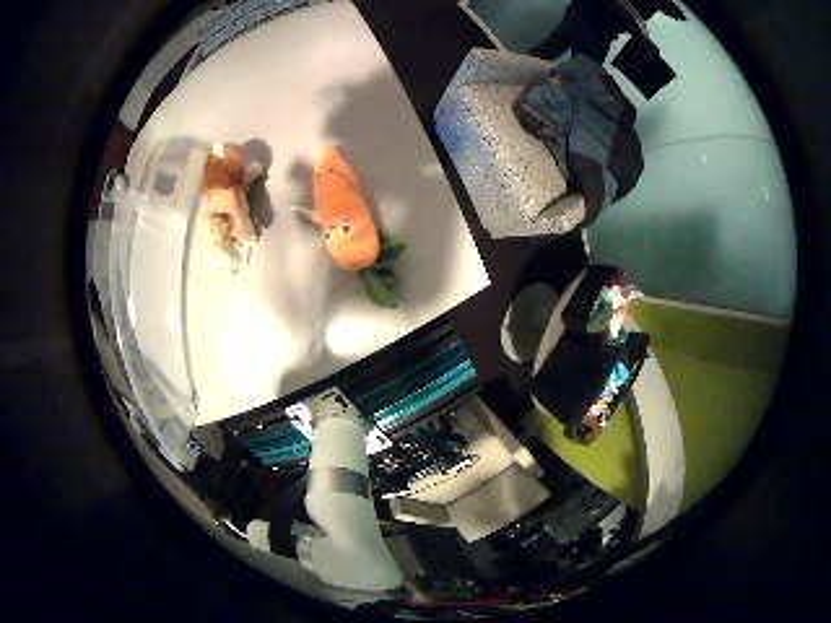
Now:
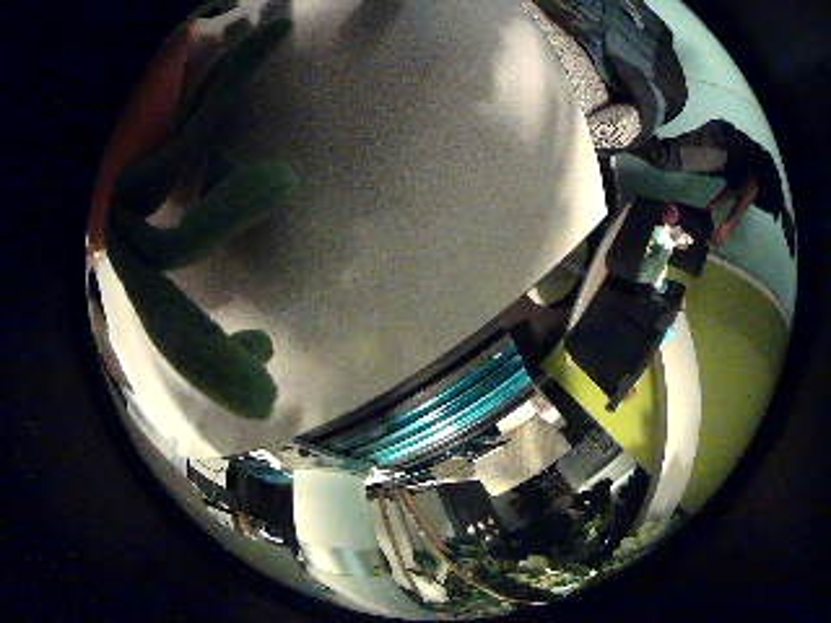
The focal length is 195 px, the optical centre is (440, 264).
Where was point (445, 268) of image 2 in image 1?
[430, 295]
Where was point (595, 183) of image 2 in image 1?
[481, 274]
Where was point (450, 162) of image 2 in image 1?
[433, 272]
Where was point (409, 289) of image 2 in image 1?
[422, 299]
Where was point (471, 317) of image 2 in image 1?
[436, 311]
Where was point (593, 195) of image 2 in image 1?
[479, 278]
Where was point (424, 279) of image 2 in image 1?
[425, 297]
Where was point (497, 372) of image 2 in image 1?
[453, 358]
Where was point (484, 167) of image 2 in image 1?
[441, 273]
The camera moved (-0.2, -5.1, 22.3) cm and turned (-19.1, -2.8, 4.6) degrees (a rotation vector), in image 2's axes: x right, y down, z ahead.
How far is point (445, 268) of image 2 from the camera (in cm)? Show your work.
Match in image 1: (430, 295)
Lens distortion: small
Without the rotation = (430, 295) rotated by (19.1, 2.8, -4.6) degrees = (439, 230)
Parallax in y = 230 - 268 = -38 px
Pixels from centre = 230 - 264 = -34 px
Depth = (focal length * move down - pixels from centre * move ahead) / parallax = (195 * (-5.1) - (-34) * 22.3) / (-38) = (-994.5 - (-758.2)) / (-38) = -236.3 / (-38) = 6.2 cm
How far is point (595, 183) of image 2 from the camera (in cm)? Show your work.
Match in image 1: (481, 274)
Lens distortion: too large to triangulate
Depth by eye ~ 8.1 cm
